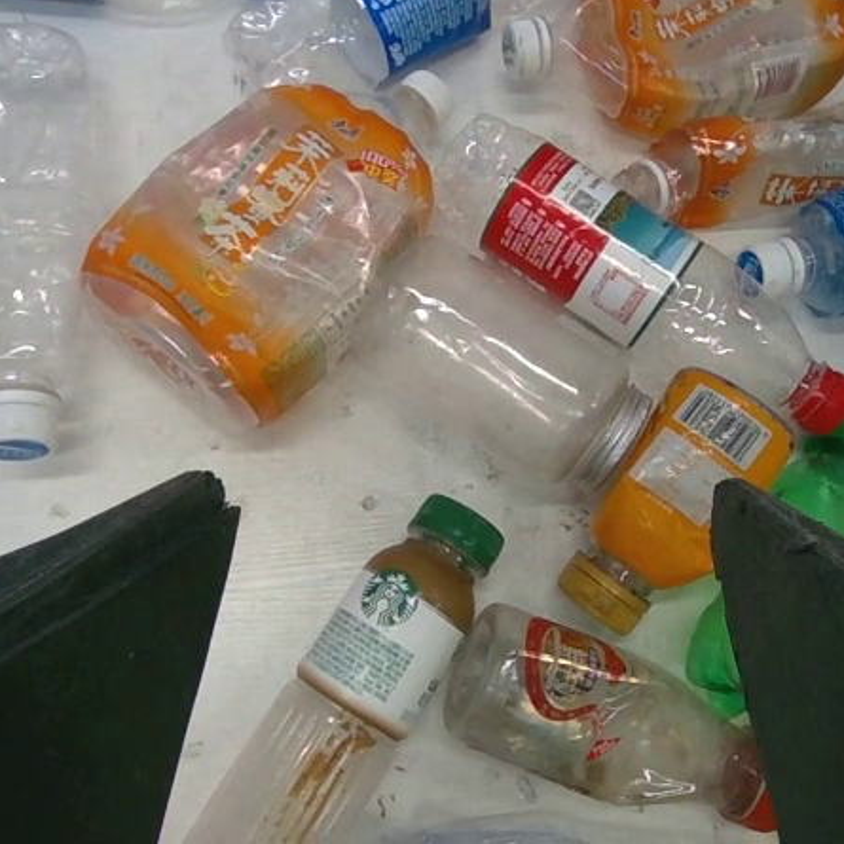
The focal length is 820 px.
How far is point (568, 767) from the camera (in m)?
0.32
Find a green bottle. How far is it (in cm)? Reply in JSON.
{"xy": [825, 488], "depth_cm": 37.2}
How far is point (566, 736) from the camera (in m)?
0.32
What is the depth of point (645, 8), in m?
0.45
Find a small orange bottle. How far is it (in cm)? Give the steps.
Pixel: (714, 437)
Endpoints: (598, 619), (747, 395)
Size in pixels = sqrt((747 - 598)^2 + (619 - 395)^2) = 269 px
Actual size ≈ 11.4 cm
Distance = focal length * actual size / size in pixels = 820 * 11.4 / 269 = 34.8 cm
